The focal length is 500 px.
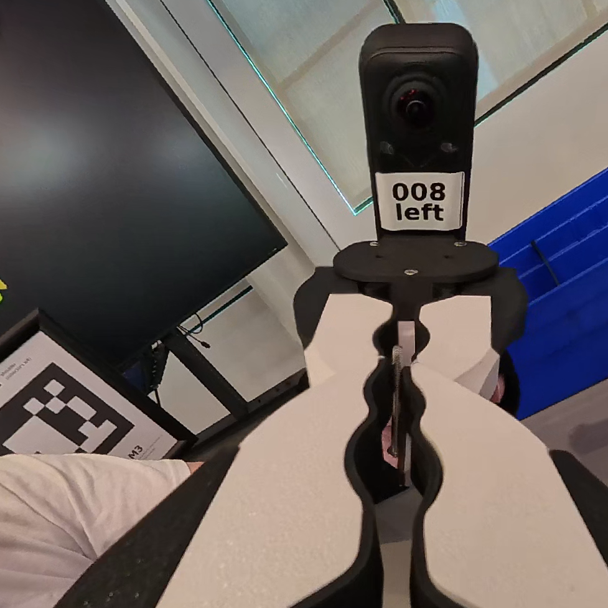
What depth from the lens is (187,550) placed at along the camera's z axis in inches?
2.83

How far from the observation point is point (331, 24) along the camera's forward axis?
2.782m

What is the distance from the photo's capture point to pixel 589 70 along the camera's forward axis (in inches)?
96.56

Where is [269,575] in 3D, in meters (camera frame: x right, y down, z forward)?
(-0.005, 0.038, 0.066)

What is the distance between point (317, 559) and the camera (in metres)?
0.067

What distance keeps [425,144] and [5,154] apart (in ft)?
6.199

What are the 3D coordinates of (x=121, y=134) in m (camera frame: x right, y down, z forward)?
(-0.512, -0.470, 1.757)

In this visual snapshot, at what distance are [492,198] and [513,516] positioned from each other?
291.5 centimetres

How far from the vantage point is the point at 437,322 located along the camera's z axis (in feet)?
0.579

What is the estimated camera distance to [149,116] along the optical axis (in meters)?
1.728

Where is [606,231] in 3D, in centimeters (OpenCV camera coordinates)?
(32.7, -7.8, 51.6)

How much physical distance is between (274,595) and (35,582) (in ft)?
1.355

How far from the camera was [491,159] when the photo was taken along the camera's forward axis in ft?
8.823

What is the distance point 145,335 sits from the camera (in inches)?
77.75

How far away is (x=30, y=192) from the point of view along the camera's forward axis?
73.35 inches
